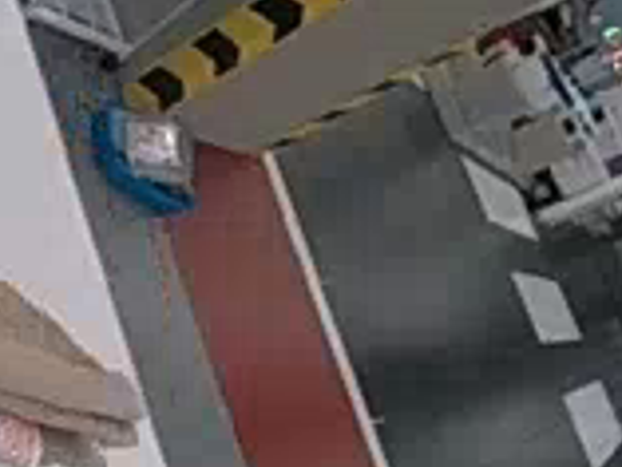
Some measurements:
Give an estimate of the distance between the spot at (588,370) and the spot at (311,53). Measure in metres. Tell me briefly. Estimated: 5.72 m.
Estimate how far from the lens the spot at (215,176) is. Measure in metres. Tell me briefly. Approximately 2.82 m.
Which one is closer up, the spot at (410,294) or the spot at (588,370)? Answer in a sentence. The spot at (410,294) is the nearer one.
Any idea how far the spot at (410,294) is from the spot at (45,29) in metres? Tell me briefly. 2.41 m or so.
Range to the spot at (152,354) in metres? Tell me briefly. Roughly 2.09 m from the viewpoint.
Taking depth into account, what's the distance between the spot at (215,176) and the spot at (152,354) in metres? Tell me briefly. 0.88 m
